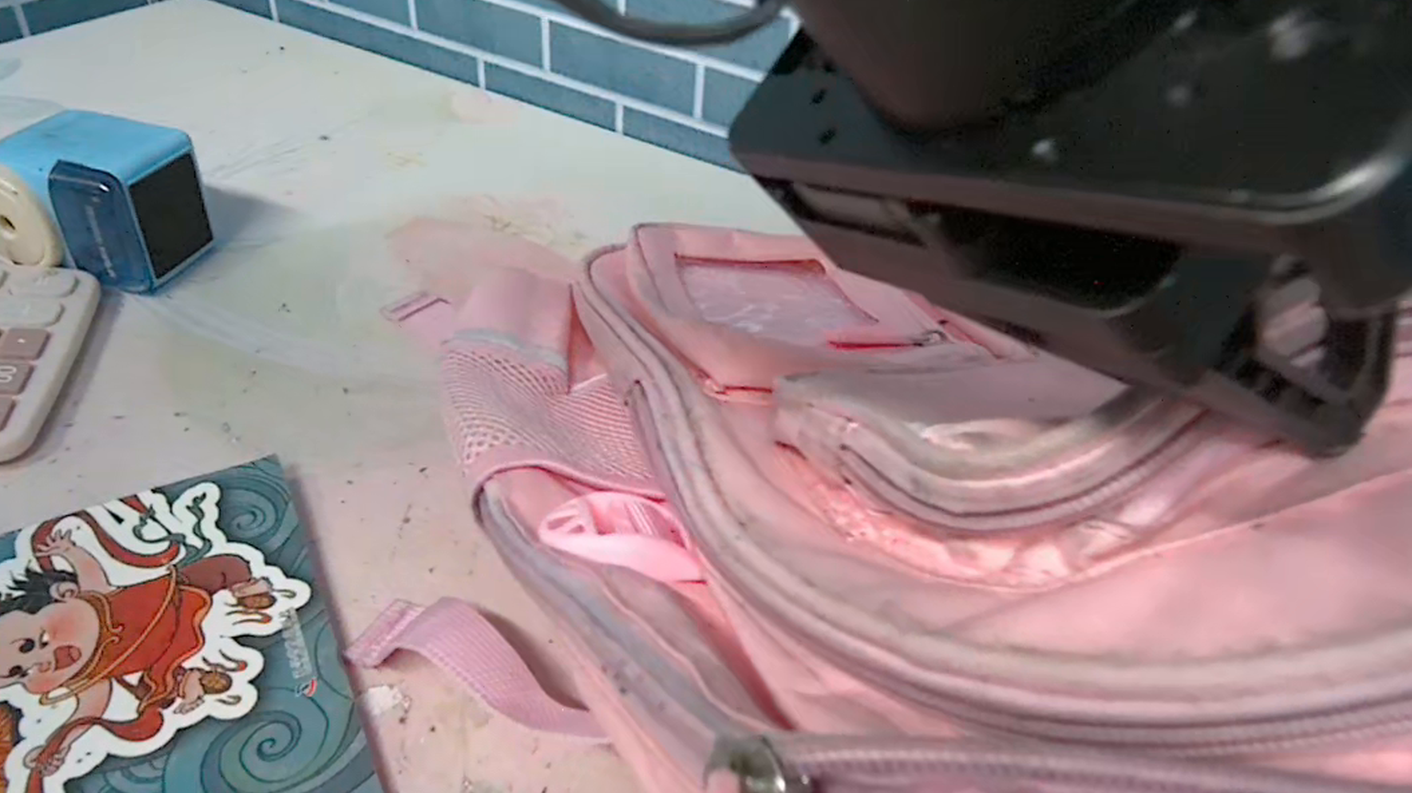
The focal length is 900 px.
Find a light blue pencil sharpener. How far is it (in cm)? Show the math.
Location: (84, 193)
Opposite edges: (74, 266), (105, 116)
Apparent span = √((105 − 74)² + (266 − 116)²) = 153 px
True span ≈ 6.9 cm
Depth = focal length × true span / apparent span = 900 × 6.9 / 153 = 40.6 cm
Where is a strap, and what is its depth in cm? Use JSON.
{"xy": [450, 634], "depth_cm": 30.4}
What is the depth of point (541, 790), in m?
0.270
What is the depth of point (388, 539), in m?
0.338
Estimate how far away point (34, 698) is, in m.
0.273
